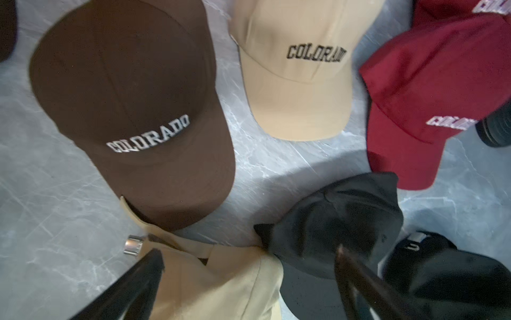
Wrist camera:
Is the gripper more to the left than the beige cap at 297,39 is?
Yep
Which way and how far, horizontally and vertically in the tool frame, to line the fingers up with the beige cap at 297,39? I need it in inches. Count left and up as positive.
[-2.1, 4.3]
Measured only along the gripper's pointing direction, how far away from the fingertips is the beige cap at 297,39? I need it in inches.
6.9
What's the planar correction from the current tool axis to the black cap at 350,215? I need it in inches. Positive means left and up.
[-4.9, -2.9]
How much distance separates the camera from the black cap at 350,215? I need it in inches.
8.8
